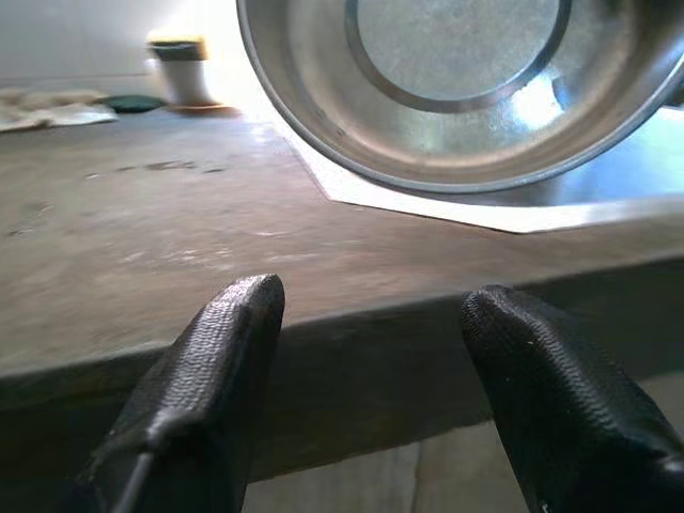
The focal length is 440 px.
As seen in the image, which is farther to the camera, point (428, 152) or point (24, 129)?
point (24, 129)

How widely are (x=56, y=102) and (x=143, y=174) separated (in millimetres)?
369

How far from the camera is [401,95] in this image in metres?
0.23

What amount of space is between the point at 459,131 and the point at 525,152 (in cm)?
3.3

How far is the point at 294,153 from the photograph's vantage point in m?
0.35

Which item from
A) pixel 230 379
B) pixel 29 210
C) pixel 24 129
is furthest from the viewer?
pixel 24 129

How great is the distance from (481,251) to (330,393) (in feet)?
0.28

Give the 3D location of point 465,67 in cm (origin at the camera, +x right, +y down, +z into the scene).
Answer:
(5.7, -8.9, 21.1)

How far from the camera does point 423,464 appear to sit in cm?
24.0

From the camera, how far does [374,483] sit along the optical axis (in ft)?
0.78

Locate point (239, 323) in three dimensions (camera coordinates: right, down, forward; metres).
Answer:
(-0.018, 0.012, 0.075)

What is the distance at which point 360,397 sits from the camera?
0.561 feet

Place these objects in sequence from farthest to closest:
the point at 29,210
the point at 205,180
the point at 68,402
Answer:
1. the point at 205,180
2. the point at 29,210
3. the point at 68,402

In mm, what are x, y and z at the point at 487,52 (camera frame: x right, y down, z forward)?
(67, -94, 207)

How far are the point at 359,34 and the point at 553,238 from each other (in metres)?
0.14

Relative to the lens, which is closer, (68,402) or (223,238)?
(68,402)

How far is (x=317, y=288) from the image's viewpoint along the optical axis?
16.2cm

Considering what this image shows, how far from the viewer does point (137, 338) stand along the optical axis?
0.14 metres

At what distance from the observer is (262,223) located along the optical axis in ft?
0.71

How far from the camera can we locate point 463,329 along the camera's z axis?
0.10m

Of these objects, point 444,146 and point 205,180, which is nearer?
point 444,146

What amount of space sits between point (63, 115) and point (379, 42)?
453 millimetres

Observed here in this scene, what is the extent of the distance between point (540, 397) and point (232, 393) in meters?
0.05
